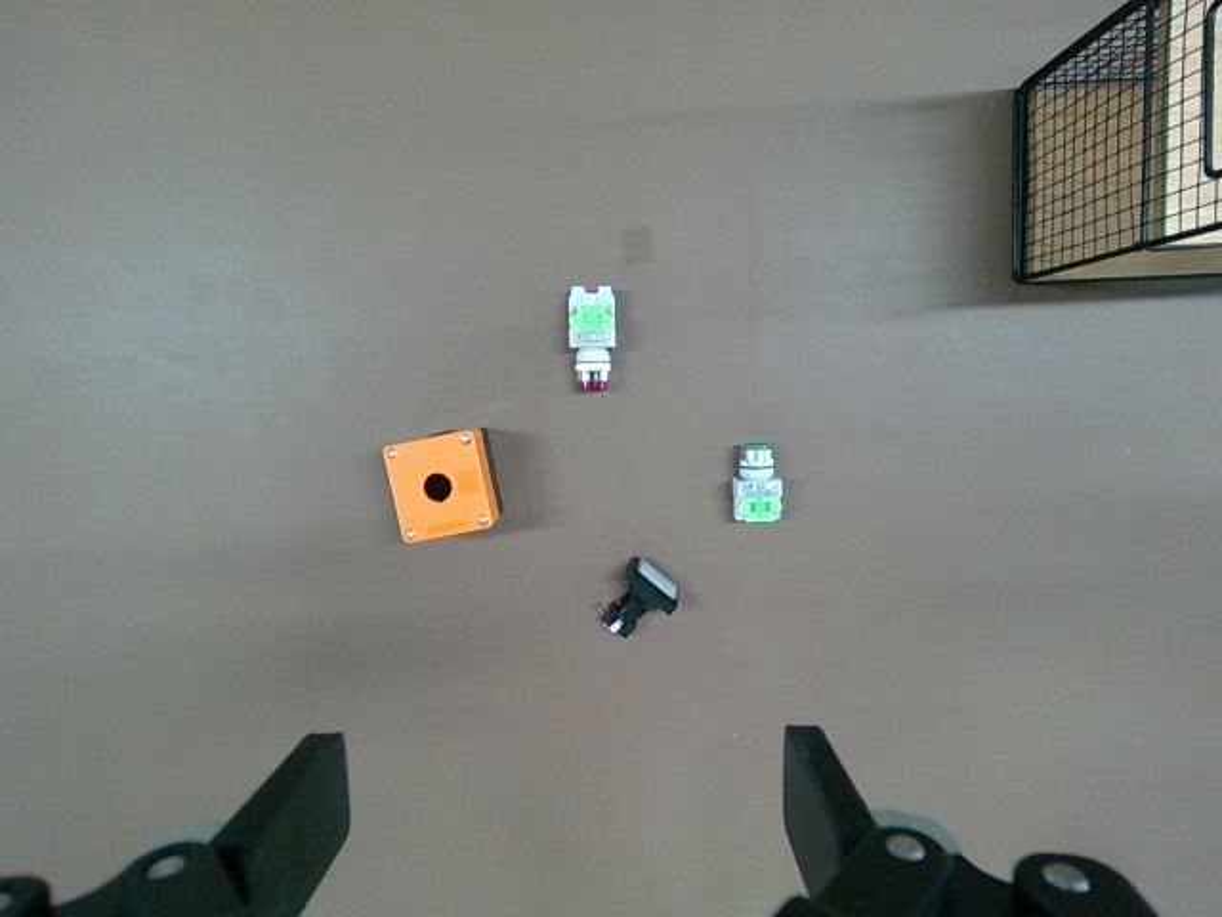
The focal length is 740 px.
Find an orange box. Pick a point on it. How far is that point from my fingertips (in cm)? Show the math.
Where the fingertips would meet: at (570, 746), depth ≈ 16.4 cm
Orange box: at (443, 478), depth ≈ 57.4 cm
Ahead = object depth - fingertip depth = 57.4 - 16.4 = 41.0 cm
Right of the fingertips ≈ -12.4 cm
Down from the fingertips ≈ -5.3 cm
Total distance = √(ahead² + right² + down²) = √(41.0² + (-12.4)² + (-5.3)²) = 43.2 cm
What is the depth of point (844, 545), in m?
0.638
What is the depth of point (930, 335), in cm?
62.0
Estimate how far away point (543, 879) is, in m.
0.670
